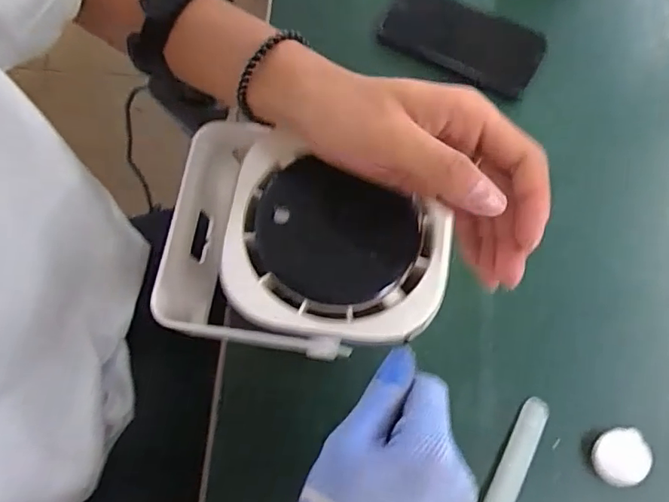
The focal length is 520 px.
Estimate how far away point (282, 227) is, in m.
0.32
